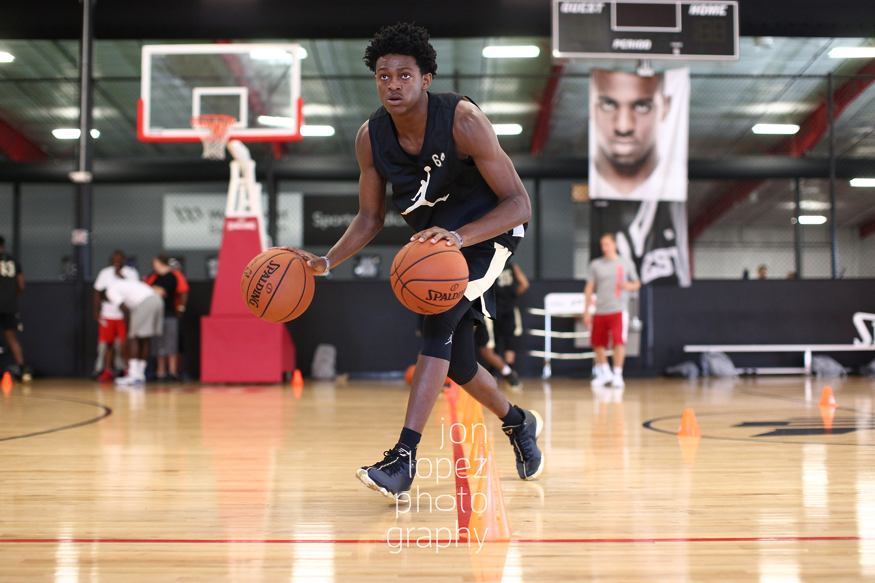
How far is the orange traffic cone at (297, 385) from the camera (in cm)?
762.5
